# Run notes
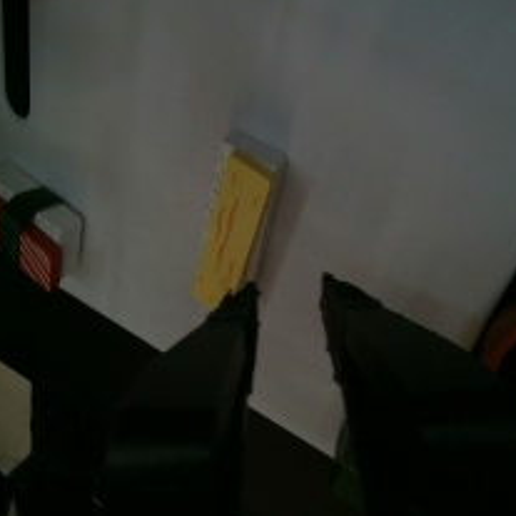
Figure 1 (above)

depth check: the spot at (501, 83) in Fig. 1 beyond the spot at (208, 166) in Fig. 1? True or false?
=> false
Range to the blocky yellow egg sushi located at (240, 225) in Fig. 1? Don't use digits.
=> two hundred twenty-six millimetres
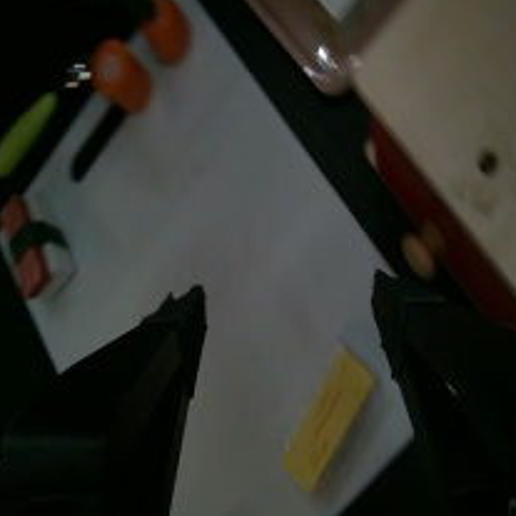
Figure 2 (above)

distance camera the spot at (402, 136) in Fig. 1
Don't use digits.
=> two hundred twelve millimetres
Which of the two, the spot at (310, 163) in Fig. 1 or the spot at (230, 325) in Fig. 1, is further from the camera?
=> the spot at (310, 163) in Fig. 1
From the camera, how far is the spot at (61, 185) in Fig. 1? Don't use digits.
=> three hundred six millimetres
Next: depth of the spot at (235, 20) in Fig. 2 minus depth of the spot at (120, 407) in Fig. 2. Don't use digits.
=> two hundred seventy-four millimetres
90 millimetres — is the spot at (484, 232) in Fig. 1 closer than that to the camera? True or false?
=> false
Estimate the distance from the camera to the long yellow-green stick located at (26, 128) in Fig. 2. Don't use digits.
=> three hundred eighty millimetres
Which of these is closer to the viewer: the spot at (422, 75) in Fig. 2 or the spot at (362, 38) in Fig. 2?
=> the spot at (422, 75) in Fig. 2
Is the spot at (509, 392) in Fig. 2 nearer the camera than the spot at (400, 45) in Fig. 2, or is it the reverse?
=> the spot at (509, 392) in Fig. 2
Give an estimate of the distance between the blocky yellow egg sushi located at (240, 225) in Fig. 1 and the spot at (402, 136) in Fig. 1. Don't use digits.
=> ninety-eight millimetres
